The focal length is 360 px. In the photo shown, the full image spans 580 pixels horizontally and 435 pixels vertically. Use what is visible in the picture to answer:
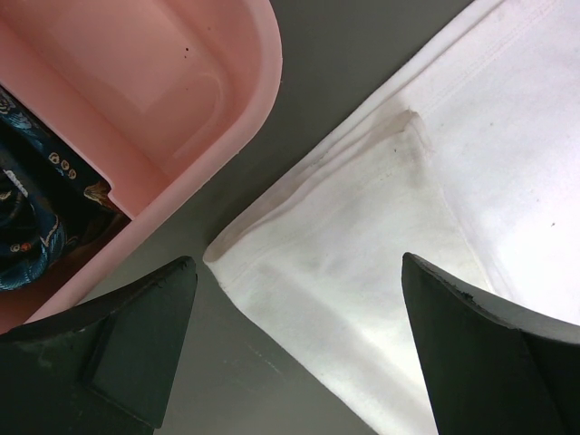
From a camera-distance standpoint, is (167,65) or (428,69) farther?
(428,69)

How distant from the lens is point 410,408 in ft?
0.716

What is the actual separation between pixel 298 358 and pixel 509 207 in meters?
0.149

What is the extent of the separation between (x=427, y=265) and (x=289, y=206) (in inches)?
3.08

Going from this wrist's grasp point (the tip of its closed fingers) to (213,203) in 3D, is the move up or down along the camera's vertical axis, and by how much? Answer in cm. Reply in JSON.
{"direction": "up", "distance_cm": 2.6}

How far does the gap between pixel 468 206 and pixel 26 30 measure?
227 millimetres

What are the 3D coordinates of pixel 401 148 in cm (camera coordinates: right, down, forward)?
(5.6, -3.7, 18.6)

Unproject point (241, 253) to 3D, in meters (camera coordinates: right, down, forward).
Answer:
(-0.027, 0.018, 0.182)

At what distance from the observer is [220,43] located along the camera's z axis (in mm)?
149

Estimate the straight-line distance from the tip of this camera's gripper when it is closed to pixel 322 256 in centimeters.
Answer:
4.3

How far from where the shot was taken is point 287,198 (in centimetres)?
18.1

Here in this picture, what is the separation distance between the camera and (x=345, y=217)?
0.616 ft

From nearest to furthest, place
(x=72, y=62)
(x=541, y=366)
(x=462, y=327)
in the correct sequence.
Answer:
1. (x=541, y=366)
2. (x=462, y=327)
3. (x=72, y=62)

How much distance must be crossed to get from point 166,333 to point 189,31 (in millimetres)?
126

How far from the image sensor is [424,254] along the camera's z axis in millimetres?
200

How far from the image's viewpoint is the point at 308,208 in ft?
0.603

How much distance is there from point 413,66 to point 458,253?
10.6 centimetres

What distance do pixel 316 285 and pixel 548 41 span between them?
7.11 inches

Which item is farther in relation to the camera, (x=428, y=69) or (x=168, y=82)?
(x=428, y=69)

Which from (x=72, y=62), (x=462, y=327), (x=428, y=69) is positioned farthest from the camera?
(x=428, y=69)

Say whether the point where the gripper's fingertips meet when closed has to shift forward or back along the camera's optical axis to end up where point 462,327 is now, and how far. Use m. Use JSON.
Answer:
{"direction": "back", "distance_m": 0.057}

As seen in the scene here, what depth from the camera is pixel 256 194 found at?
17.8 centimetres

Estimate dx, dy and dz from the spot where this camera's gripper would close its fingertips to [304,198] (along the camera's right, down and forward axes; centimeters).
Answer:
(0.4, -2.9, 3.3)

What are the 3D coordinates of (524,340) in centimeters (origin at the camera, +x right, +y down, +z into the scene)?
(4.4, 2.3, 6.7)

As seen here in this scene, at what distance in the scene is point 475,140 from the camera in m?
0.192

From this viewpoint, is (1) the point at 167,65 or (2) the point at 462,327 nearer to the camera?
(2) the point at 462,327

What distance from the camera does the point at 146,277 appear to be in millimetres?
114
